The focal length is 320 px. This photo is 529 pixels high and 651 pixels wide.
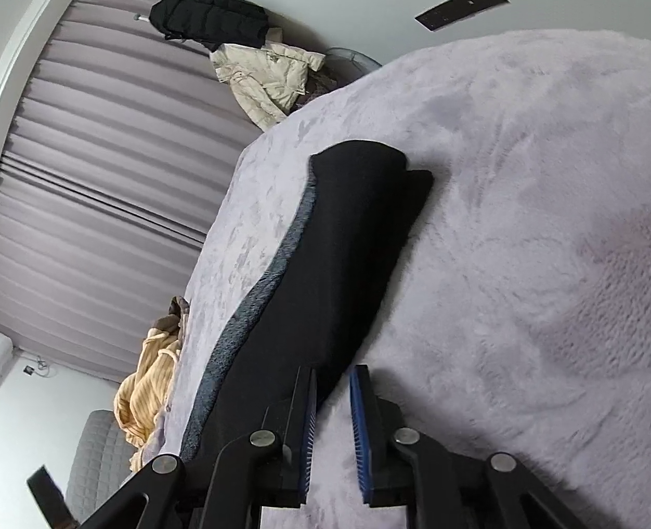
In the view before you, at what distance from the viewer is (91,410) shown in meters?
1.730

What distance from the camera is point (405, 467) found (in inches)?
2.55

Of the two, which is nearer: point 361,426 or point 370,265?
point 361,426

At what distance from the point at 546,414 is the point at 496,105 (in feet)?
0.369

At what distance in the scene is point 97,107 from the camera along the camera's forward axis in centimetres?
144.0

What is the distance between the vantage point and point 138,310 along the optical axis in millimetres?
1907

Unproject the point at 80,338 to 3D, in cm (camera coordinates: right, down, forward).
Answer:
(-183.2, 49.7, 181.9)

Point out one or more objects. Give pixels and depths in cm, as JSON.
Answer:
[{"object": "grey sofa", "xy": [98, 455], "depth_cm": 129.7}, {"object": "pants", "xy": [337, 263], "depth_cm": 13.8}]

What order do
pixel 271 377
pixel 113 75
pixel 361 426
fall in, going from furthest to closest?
pixel 113 75
pixel 271 377
pixel 361 426

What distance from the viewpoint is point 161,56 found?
149.3 centimetres

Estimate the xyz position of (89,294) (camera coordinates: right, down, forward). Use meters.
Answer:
(-1.631, 0.161, 1.760)

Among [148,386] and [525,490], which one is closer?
[525,490]

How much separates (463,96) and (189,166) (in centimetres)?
192.2

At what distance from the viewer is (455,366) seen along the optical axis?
0.088m

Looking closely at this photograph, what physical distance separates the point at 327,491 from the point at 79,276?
231.6 centimetres

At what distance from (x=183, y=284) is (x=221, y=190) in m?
0.661

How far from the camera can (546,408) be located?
0.058 metres

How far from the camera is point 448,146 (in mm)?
126
